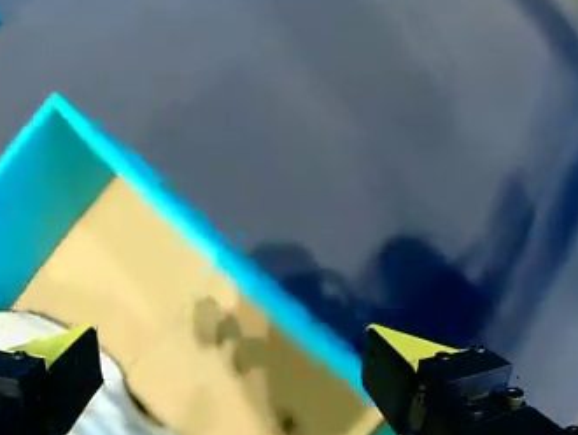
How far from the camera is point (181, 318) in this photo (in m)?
0.322

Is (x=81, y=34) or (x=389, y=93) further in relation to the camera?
(x=81, y=34)

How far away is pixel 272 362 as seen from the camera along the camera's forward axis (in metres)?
0.314

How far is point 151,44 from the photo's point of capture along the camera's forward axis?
384 mm

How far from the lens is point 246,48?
0.378 metres

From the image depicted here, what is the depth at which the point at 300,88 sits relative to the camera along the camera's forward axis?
365 millimetres

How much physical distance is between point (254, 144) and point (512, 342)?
0.332 meters

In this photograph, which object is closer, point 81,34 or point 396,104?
point 396,104

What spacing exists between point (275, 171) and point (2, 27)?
52.4 cm

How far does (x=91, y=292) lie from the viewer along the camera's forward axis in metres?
0.327

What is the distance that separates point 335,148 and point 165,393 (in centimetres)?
28.5

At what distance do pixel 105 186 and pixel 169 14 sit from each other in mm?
231

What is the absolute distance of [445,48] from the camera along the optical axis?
1.225ft

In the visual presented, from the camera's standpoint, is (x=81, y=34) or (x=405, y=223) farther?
(x=81, y=34)

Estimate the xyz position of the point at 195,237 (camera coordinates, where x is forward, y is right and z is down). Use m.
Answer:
(0.196, -0.050, 0.011)

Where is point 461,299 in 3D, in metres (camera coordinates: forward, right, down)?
(0.322, 0.166, 0.079)

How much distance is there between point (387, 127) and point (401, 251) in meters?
0.123

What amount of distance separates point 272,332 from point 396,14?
37.6 centimetres

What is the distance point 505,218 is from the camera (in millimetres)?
335

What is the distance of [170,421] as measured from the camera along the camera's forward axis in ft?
0.991

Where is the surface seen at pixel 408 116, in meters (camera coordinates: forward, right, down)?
(0.357, 0.125, -0.100)
